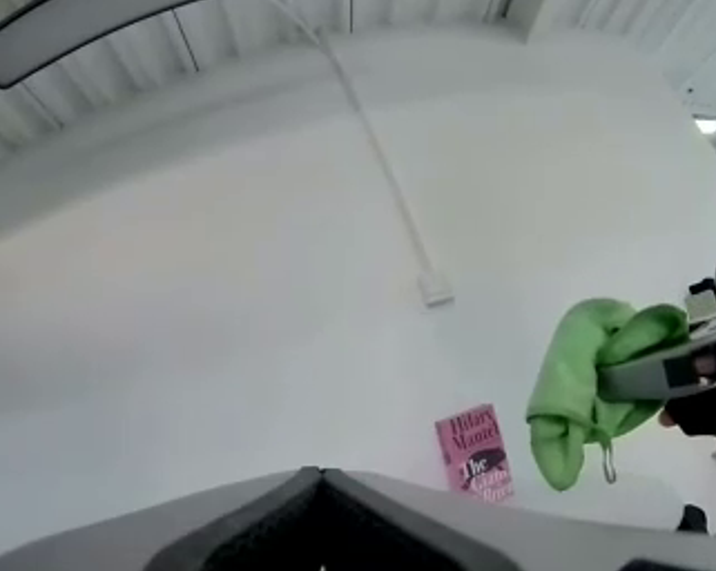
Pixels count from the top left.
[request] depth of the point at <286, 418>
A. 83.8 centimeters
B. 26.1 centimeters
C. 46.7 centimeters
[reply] A
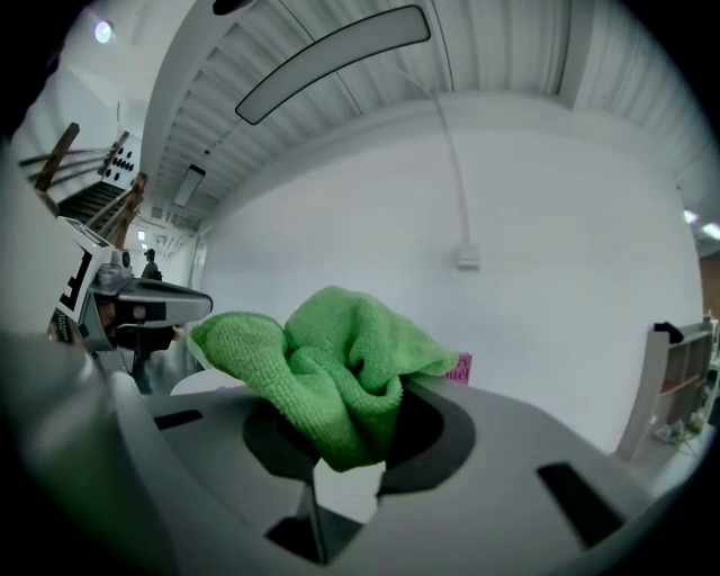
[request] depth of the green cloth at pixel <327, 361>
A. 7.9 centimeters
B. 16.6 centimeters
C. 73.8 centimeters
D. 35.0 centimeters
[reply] A
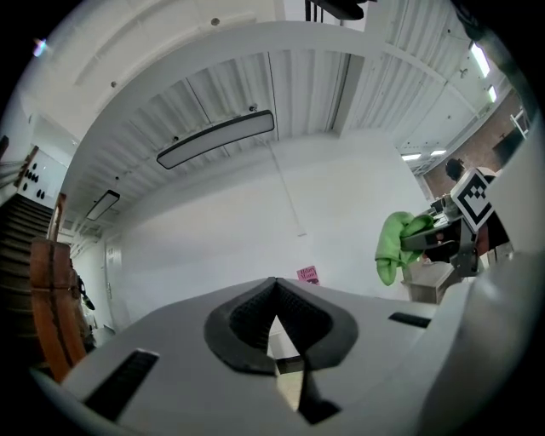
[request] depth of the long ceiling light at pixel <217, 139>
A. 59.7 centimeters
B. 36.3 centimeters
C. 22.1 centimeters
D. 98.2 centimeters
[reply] D
